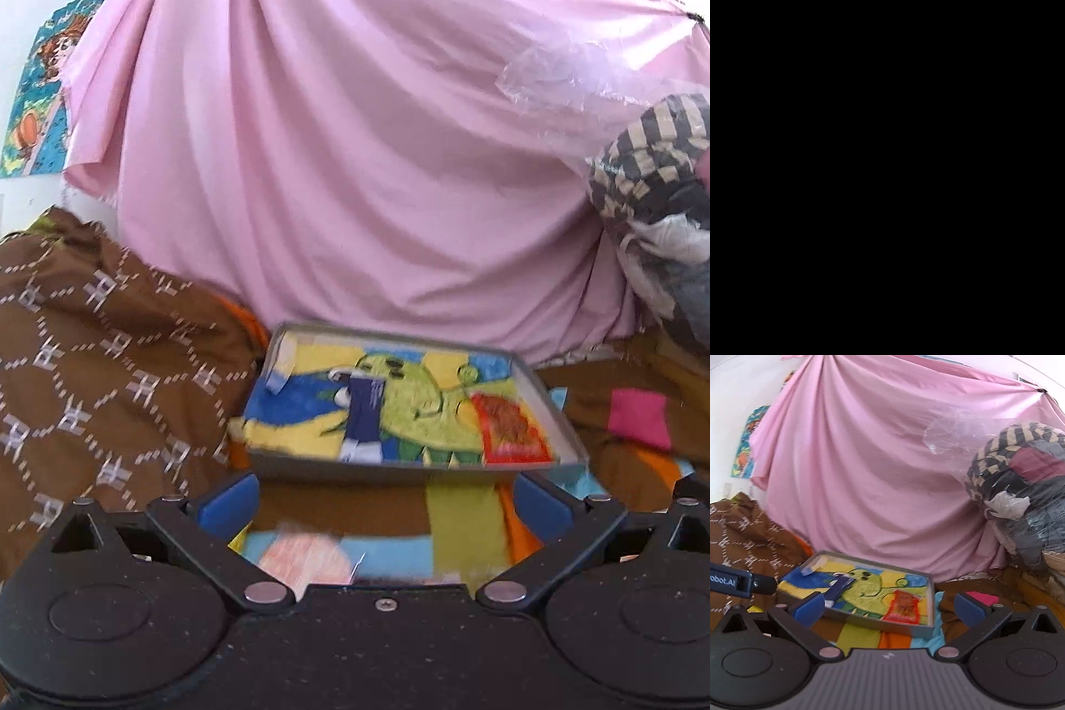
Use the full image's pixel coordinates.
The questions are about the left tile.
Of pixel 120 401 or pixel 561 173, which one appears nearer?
pixel 120 401

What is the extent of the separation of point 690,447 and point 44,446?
26.97 inches

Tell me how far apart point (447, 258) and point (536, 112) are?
263mm

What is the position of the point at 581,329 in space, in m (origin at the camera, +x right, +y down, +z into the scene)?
(0.376, -0.046, 0.608)

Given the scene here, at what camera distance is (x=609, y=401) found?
421 millimetres

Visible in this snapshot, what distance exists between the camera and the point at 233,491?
115mm

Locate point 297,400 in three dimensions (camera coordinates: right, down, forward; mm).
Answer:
(-66, 51, 461)

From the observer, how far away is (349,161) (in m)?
0.523

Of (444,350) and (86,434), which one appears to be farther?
(444,350)

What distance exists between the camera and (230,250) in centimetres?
51.4

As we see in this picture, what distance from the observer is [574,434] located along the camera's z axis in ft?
1.349

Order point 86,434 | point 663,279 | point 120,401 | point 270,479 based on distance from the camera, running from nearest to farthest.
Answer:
point 86,434
point 120,401
point 270,479
point 663,279

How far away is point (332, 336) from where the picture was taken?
0.564m

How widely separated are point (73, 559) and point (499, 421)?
1.485 feet

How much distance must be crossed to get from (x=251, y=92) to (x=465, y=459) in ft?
1.824

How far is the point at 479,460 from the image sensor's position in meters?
0.408

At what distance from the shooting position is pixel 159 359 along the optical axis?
377 millimetres
